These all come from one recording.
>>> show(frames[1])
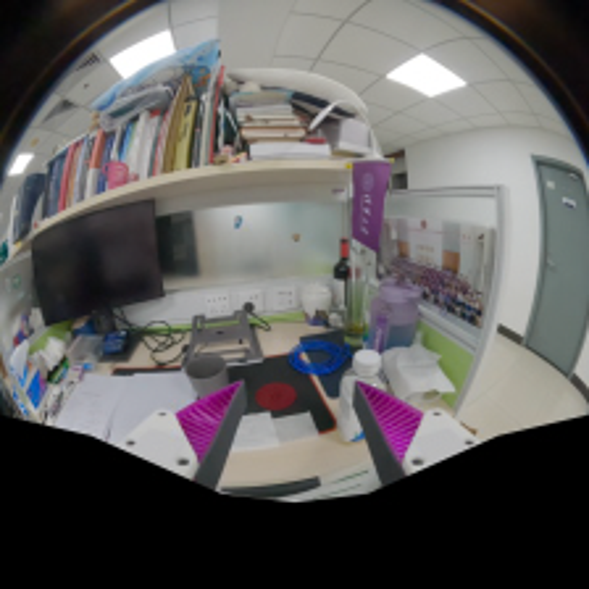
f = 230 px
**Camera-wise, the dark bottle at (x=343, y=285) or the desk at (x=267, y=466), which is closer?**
desk

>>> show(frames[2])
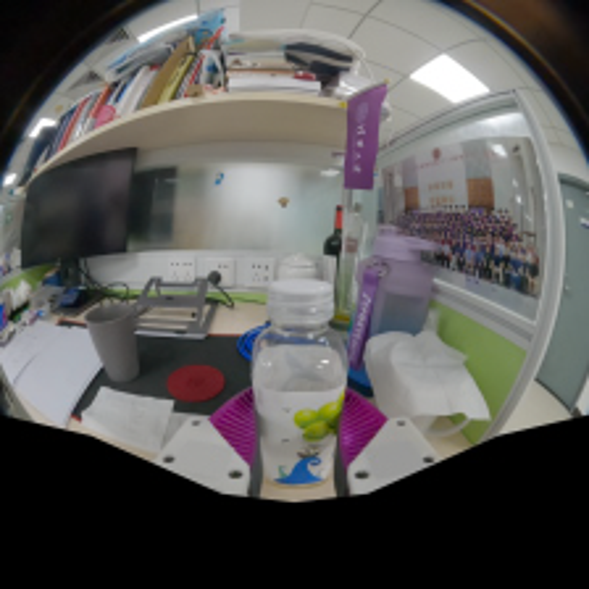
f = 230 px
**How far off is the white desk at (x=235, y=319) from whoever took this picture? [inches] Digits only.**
21

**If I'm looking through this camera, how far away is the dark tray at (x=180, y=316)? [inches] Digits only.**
20

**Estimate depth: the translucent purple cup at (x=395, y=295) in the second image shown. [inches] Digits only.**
10

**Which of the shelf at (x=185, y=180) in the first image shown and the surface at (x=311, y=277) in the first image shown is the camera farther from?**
surface at (x=311, y=277) in the first image shown

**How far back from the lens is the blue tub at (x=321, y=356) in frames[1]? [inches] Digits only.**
24

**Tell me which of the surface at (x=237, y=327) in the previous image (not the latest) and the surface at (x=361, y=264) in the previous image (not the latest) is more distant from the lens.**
surface at (x=237, y=327) in the previous image (not the latest)

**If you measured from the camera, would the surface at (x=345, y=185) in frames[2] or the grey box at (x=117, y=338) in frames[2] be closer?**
grey box at (x=117, y=338) in frames[2]

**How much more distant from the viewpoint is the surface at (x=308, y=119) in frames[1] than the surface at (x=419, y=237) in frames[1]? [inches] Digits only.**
3

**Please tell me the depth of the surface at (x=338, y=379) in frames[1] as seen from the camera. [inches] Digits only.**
20

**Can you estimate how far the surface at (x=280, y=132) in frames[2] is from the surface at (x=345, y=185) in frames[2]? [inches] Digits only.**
10

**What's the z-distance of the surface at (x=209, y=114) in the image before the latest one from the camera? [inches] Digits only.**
17

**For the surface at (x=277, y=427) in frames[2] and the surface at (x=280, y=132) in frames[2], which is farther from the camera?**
surface at (x=280, y=132) in frames[2]

